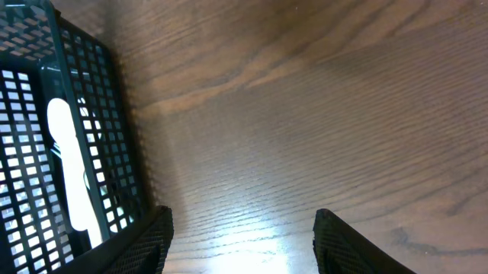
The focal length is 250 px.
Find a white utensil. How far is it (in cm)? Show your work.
Position in the image: (69, 167)
Edge pixels: (54, 98), (86, 229)
Apparent span = √((86 - 54)² + (229 - 98)²) = 135 px
True span ≈ 16.0 cm
Depth = focal length · true span / apparent span = 250 · 16.0 / 135 = 29.6 cm
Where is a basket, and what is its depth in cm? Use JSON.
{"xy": [114, 106], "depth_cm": 26.8}
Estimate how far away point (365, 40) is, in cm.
24.0
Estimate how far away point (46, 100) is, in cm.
30.2
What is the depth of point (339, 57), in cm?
24.5
